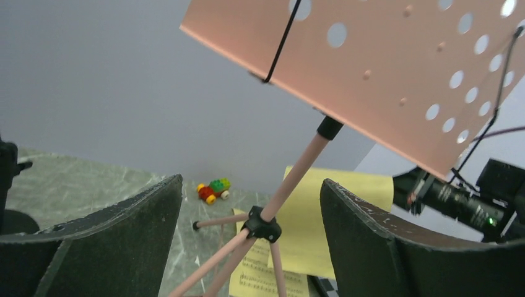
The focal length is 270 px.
Input: Sideways distance, fingertips to the stand @ 261,227?
Output: Right: 0.5 centimetres.
Input: How far into the scene is the stand @ 261,227, counting from the camera?
Output: 38.4 centimetres.
